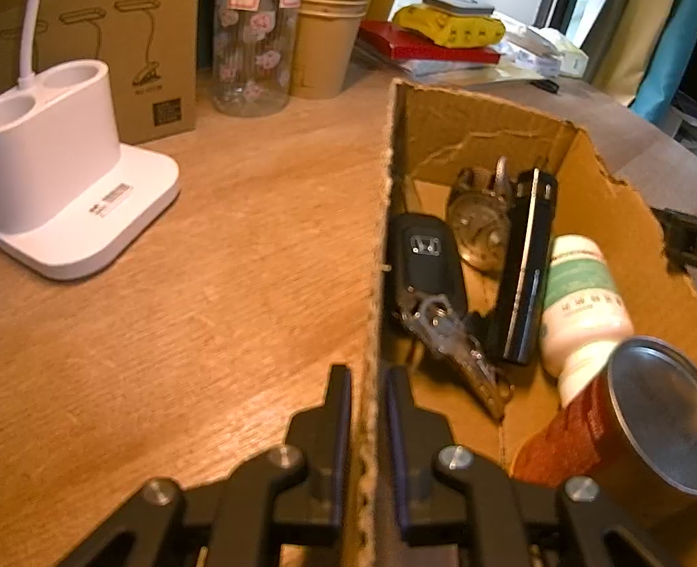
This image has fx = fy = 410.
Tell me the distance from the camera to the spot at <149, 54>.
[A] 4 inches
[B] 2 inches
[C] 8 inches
C
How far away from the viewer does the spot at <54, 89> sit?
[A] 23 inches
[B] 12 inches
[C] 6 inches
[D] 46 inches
C
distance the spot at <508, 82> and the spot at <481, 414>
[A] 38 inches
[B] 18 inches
B
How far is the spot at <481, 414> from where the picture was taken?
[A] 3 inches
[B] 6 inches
B
